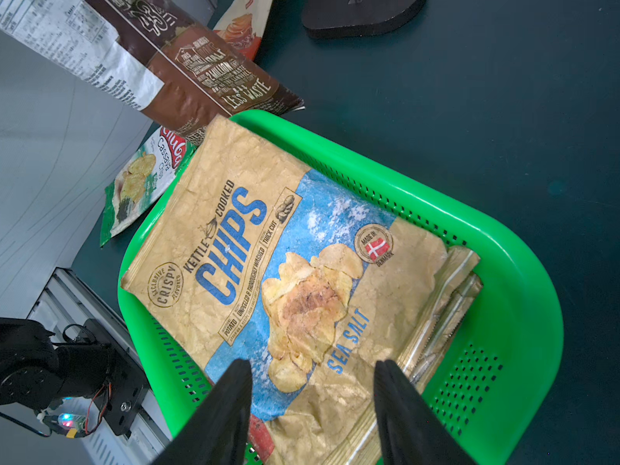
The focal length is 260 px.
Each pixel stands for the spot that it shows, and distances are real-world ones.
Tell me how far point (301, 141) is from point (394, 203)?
0.112 metres

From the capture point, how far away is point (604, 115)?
25.7cm

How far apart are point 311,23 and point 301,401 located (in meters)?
0.550

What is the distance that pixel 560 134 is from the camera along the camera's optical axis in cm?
26.7

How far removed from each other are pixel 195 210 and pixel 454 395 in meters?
0.288

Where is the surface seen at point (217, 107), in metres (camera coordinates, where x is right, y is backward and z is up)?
(-0.116, -0.321, 0.146)

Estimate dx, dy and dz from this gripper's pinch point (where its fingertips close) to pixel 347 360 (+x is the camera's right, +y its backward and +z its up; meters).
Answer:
(0.031, -0.120, -0.049)

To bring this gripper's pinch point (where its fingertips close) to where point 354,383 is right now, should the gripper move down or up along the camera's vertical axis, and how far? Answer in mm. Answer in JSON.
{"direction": "down", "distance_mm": 63}

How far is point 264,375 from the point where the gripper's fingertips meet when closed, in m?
0.159

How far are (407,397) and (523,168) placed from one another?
0.966 feet

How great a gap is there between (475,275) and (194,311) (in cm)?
26.2

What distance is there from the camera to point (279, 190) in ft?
0.829

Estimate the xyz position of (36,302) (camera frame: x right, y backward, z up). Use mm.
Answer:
(-595, -561, -142)

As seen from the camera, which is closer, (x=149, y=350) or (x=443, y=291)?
(x=443, y=291)

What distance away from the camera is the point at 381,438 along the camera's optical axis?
87 millimetres

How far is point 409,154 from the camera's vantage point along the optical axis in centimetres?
32.6

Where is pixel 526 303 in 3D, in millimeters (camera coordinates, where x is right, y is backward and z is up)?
(131, -161, -40)

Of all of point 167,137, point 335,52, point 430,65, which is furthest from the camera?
point 167,137

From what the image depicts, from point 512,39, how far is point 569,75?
83mm

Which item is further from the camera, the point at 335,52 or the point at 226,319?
the point at 335,52

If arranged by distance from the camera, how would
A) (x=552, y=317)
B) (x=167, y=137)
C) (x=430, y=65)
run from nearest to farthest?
(x=552, y=317) < (x=430, y=65) < (x=167, y=137)

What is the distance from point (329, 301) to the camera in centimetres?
22.7

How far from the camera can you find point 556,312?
0.151 meters

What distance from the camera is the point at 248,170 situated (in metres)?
0.271

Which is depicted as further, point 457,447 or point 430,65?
point 430,65

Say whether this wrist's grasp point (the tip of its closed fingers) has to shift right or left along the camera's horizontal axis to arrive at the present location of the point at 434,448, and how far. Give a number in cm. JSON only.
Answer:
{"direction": "right", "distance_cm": 2.8}

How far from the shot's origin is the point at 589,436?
195mm
